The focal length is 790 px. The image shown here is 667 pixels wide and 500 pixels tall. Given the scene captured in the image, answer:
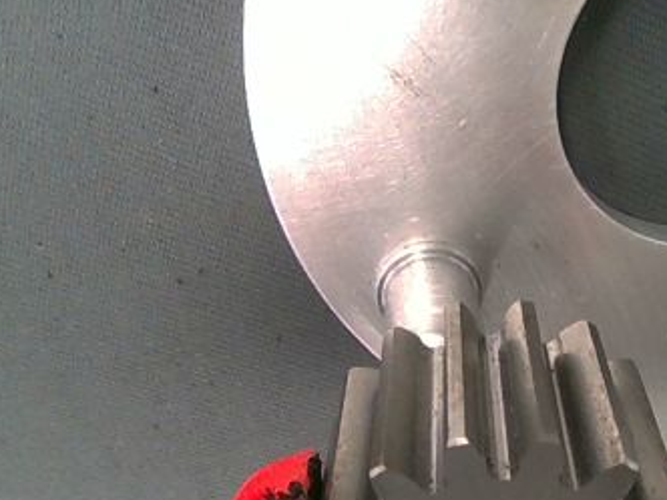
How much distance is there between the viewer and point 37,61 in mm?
121

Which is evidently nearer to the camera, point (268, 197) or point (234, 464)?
point (268, 197)

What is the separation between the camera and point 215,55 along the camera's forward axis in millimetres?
119

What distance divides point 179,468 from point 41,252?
51mm

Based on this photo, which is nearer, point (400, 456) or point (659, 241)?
point (400, 456)

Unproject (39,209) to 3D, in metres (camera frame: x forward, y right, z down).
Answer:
(0.132, -0.047, -0.006)

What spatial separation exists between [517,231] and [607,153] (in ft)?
0.061

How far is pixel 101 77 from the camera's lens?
121mm

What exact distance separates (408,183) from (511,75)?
0.072 feet

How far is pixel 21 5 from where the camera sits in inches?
4.64

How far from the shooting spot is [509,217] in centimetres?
12.2

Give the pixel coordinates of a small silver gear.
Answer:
(503, 498)

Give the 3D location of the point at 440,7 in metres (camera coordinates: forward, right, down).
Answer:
(0.109, 0.015, -0.033)

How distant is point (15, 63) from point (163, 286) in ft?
0.134

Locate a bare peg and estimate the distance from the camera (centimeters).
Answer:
(420,272), 12.1 centimeters

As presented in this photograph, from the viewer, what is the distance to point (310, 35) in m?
0.112

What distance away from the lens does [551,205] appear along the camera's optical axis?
0.395 ft

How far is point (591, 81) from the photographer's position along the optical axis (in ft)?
0.380

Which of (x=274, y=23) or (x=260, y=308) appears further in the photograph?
(x=260, y=308)
